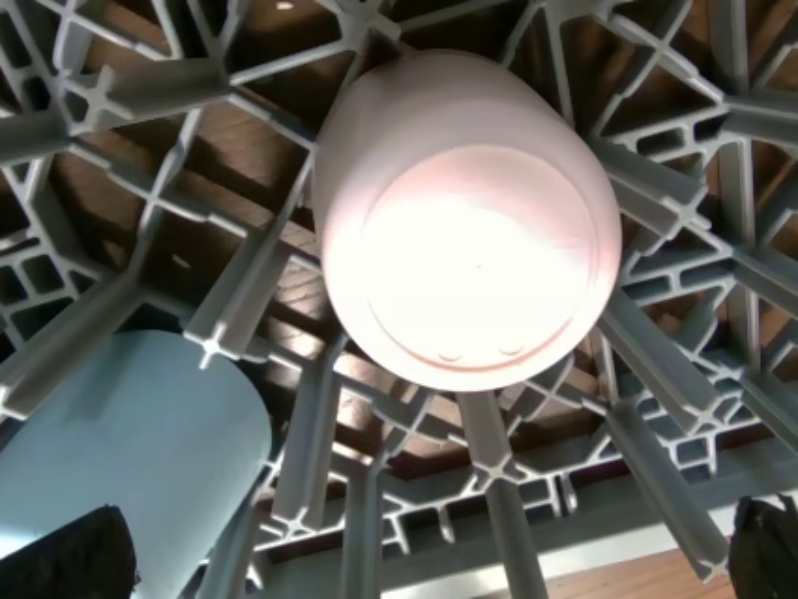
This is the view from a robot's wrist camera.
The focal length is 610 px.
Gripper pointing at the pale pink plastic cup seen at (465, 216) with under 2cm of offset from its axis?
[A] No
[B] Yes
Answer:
A
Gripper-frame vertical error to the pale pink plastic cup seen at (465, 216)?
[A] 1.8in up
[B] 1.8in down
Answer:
A
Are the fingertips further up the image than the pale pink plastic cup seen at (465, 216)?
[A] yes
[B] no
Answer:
B
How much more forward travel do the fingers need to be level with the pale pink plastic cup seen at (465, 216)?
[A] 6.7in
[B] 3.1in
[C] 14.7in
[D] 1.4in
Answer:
D
